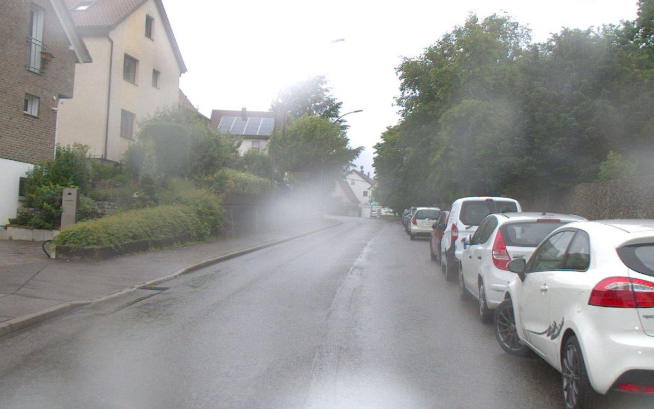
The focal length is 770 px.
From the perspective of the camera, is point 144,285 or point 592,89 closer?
point 144,285

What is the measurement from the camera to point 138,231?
20562 millimetres

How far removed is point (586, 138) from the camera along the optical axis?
22.9 m

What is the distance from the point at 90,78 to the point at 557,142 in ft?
78.9

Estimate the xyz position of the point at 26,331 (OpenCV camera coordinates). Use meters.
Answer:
(-3.64, 1.47, 9.17)

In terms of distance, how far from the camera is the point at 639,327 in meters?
5.42

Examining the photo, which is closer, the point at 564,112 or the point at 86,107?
the point at 564,112

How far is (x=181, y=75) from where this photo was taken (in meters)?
46.5

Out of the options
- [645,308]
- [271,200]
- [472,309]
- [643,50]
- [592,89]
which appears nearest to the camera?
[645,308]

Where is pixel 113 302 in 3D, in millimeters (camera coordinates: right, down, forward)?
(-3312, 1457, 11788)

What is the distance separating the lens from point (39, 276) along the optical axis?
1431 cm

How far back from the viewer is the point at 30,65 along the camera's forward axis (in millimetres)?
27036

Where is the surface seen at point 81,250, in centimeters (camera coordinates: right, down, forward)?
(-568, 102, 1756)

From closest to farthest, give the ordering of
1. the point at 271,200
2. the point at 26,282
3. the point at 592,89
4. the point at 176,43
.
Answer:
the point at 26,282, the point at 592,89, the point at 271,200, the point at 176,43

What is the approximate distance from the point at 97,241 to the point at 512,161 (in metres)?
13.5

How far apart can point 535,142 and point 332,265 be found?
813cm

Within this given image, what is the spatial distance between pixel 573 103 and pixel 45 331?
18395mm

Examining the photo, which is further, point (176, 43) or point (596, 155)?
point (176, 43)

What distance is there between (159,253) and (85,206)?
5.01 metres

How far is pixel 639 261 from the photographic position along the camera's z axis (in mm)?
5441

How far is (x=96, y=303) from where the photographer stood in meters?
11.7

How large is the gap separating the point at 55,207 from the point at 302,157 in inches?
2045

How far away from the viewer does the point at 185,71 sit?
151ft
